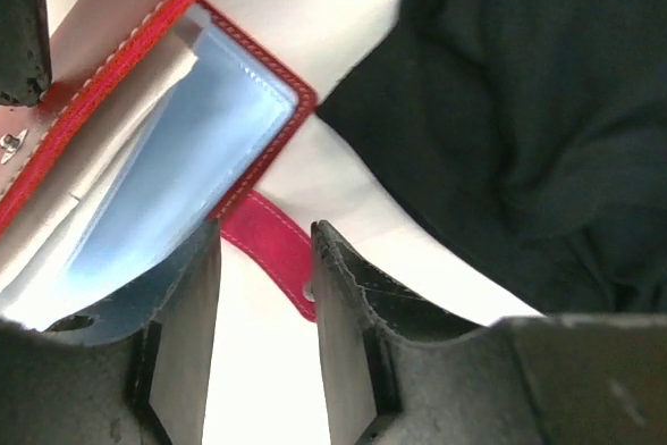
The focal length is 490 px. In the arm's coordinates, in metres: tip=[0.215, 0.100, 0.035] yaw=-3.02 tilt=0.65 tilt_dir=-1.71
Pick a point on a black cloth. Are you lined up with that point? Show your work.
Black cloth: at (541, 112)
Spot straight below the gripper: (250, 200)
Offset right in the picture ≈ 0.095 m
Offset up in the picture ≈ 0.032 m
Picture right, in the arm's axes = (cos(yaw), sin(yaw)) = (cos(-3.02), sin(-3.02)) = (-0.993, -0.121)
Picture up, in the arm's axes = (-sin(yaw), cos(yaw)) = (0.121, -0.993)
Move = offset right * picture right + offset up * picture up = 0.095 * (-0.993, -0.121) + 0.032 * (0.121, -0.993) = (-0.090, -0.043) m
Goal = tip + move = (0.215, 0.100) + (-0.090, -0.043) = (0.125, 0.057) m
Distance to move = sqrt((-0.090)^2 + (-0.043)^2) = 0.100 m
Lined up (within 0.02 m)? 0.100 >= 0.02, so no
